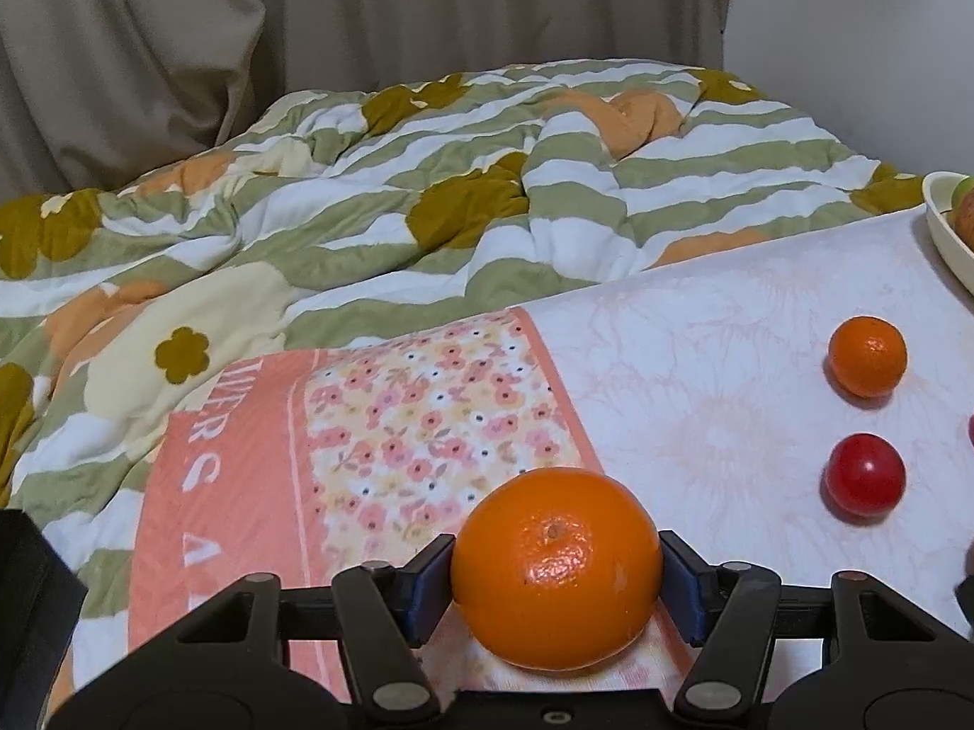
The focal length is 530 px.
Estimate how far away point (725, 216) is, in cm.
59.2
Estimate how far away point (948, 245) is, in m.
0.251
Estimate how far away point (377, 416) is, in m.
0.212
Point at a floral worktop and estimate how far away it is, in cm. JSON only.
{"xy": [701, 371], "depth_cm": 22.3}
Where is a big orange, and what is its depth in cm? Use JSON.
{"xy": [557, 567], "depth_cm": 12.1}
